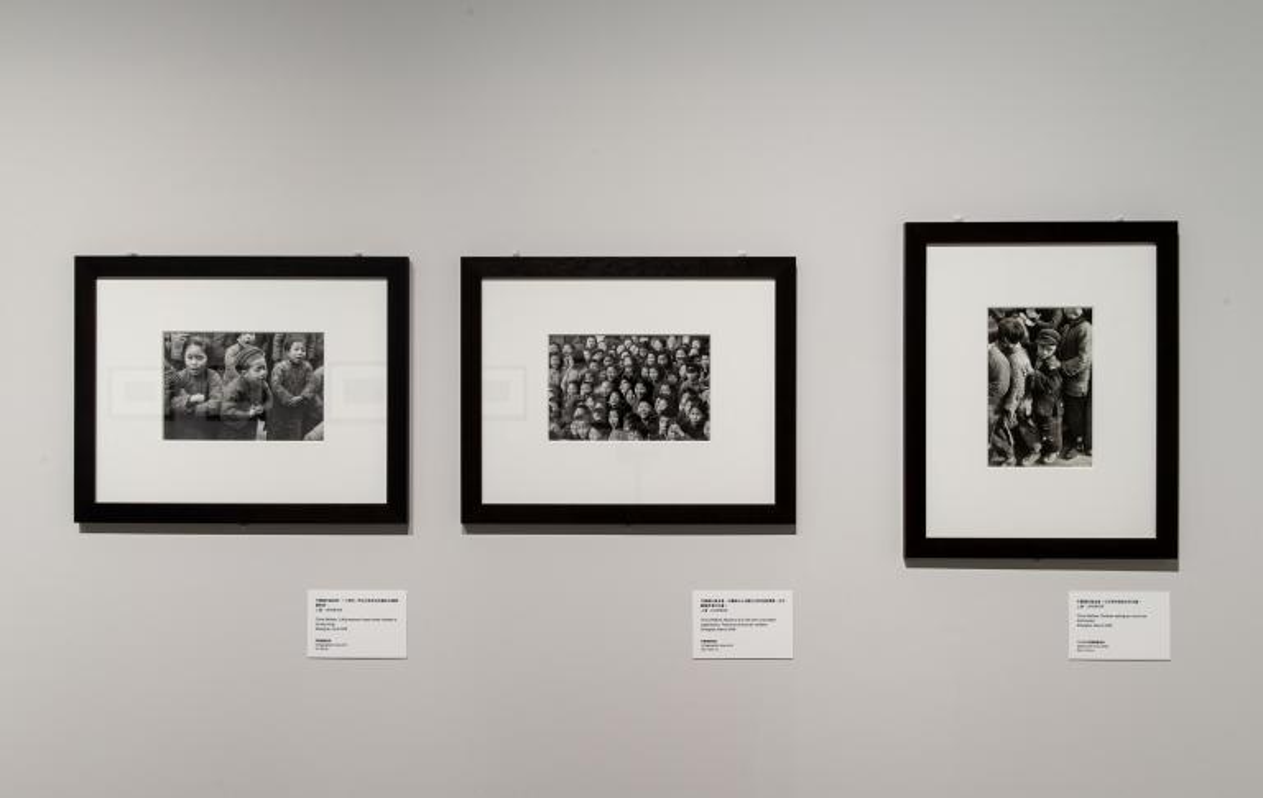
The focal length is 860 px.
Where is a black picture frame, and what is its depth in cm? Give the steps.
Position in the image: (1160, 385)
Edges: (1038, 556), (1048, 224)
Size in pixels = √((1048 - 1038)² + (556 - 224)²) = 332 px
True size ≈ 52.4 cm
Depth = focal length · true size / size in pixels = 860 · 52.4 / 332 = 135.7 cm
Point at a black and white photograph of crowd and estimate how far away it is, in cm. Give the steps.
Position in the image: (244, 385)
Edges: (163, 385), (323, 387)
Size in pixels = √((323 - 163)² + (387 - 385)²) = 160 px
True size ≈ 25.5 cm
Depth = focal length · true size / size in pixels = 860 · 25.5 / 160 = 137.1 cm
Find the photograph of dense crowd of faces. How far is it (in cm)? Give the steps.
Position in the image: (629, 387)
Edges: (548, 387), (709, 387)
Size in pixels = 709 - 548 = 161 px
True size ≈ 25.7 cm
Depth = focal length · true size / size in pixels = 860 · 25.7 / 161 = 137.3 cm
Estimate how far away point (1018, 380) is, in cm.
135.7
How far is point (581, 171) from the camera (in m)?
1.38
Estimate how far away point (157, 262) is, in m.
1.36
